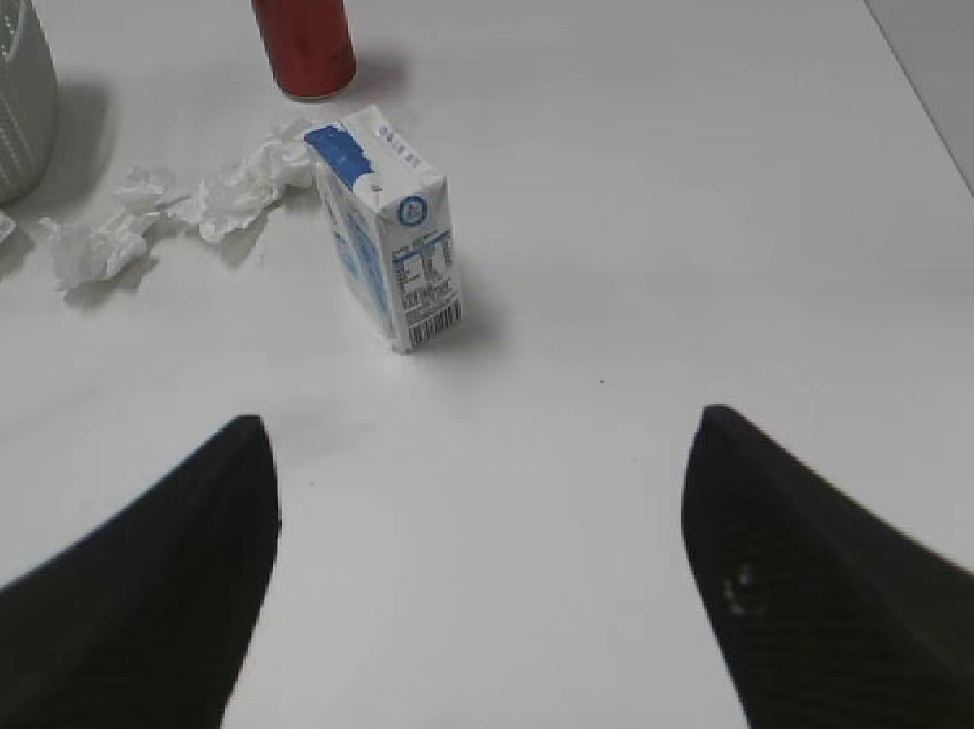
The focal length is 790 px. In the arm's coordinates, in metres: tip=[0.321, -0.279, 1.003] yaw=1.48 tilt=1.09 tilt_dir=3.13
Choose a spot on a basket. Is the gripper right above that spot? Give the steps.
Basket: pixel (12, 65)
Spot straight below the gripper: below the picture
Error right in the picture ≈ -0.266 m
Error up in the picture ≈ 0.316 m
Picture right, in the arm's axes = (cos(yaw), sin(yaw)) = (cos(1.48), sin(1.48)) = (0.091, 0.996)
Picture up, in the arm's axes = (-sin(yaw), cos(yaw)) = (-0.996, 0.091)
Move = error right × picture right + error up × picture up = -0.266 × (0.091, 0.996) + 0.316 × (-0.996, 0.091) = (-0.339, -0.236) m
Target = tip + move = (0.321, -0.279) + (-0.339, -0.236) = (-0.018, -0.515) m
Length of the move = √((-0.339)² + (-0.236)²) = 0.413 m
Lined up (within 0.02 m)? 0.413 ≥ 0.02, so no
